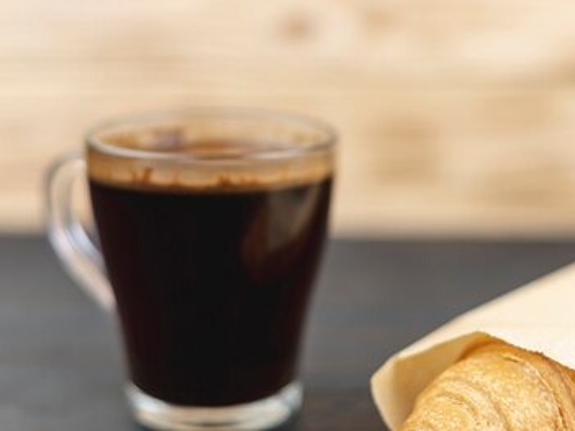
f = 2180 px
(1) Sanity check: how long is the clear glass mug rim seen at column 215, row 113 really in cm?
Solution: about 8.2 centimeters
(2) Measure longest side of the coffee crema foam seen at column 208, row 167. [cm]
Solution: about 7.7 centimeters
(3) What's the biggest dimension of the glass cup handle seen at column 74, row 231 in cm?
Solution: about 5.3 centimeters
